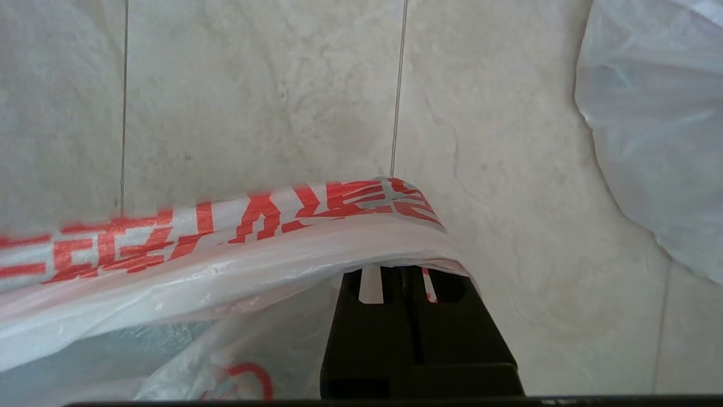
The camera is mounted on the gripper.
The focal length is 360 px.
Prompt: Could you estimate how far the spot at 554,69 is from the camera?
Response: Approximately 0.374m

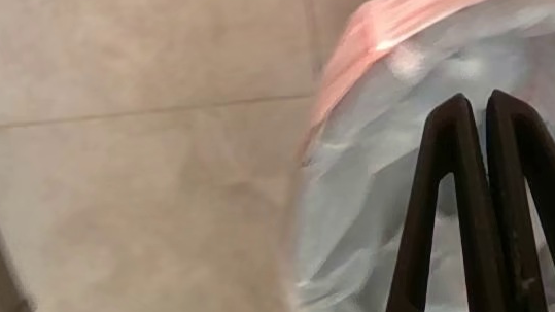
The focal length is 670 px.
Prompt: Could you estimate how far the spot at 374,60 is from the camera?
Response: Approximately 0.282m

